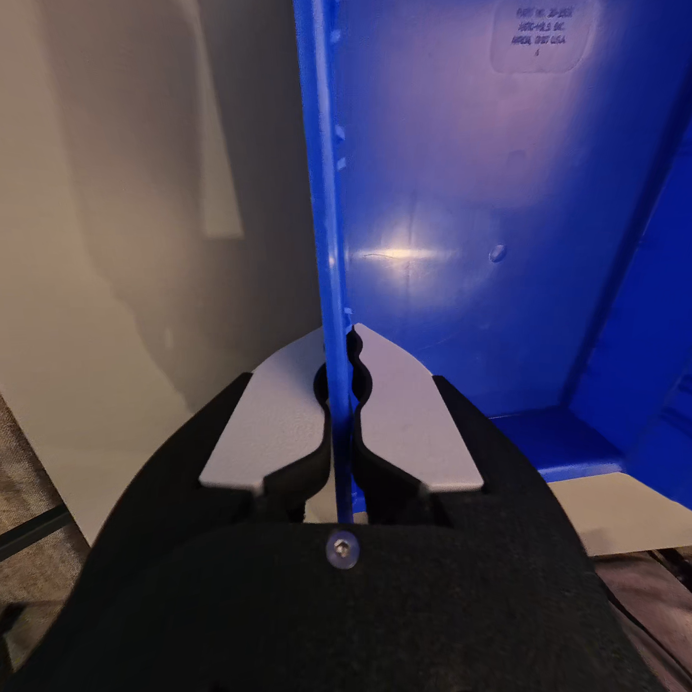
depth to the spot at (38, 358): 6.4 inches
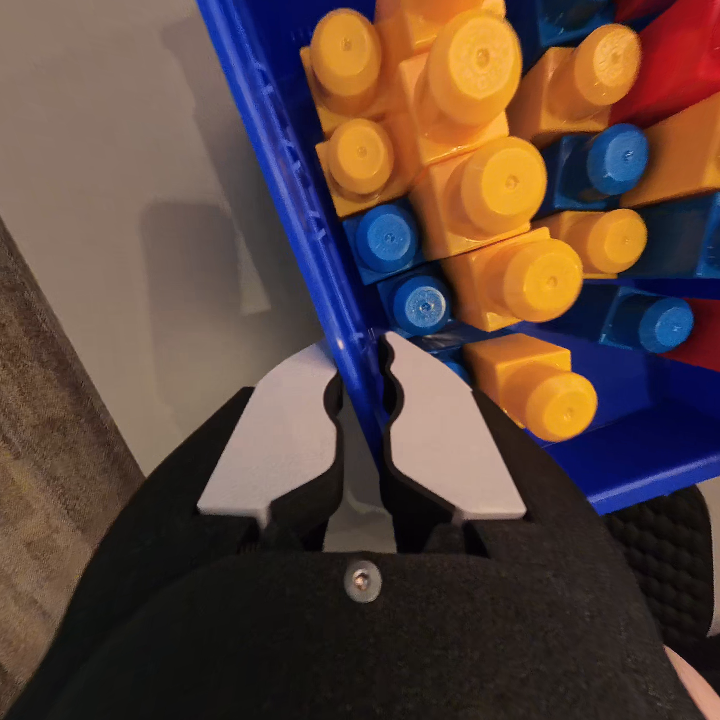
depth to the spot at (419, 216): 5.3 inches
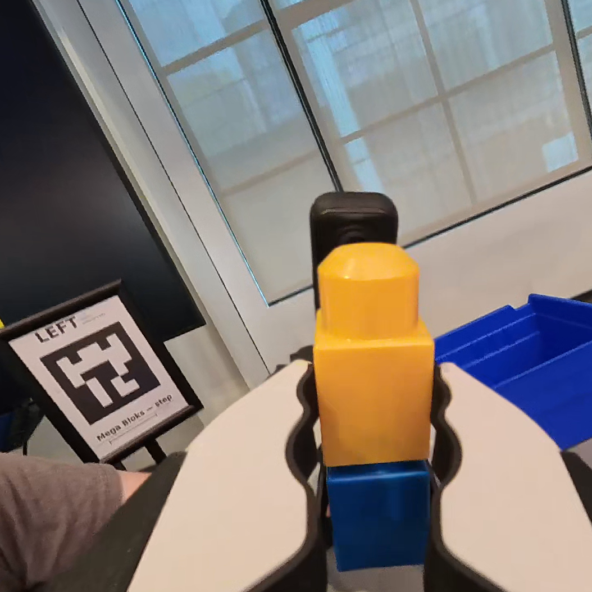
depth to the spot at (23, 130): 60.2 inches
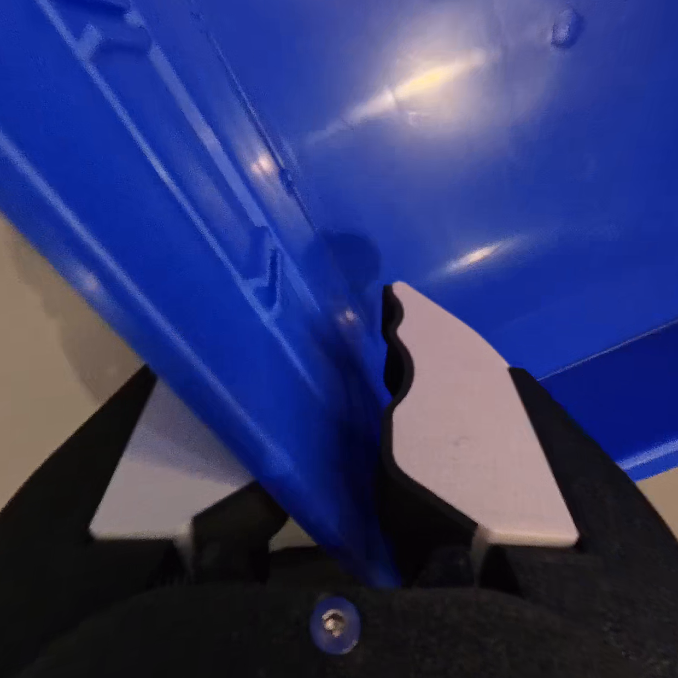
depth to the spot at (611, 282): 7.1 inches
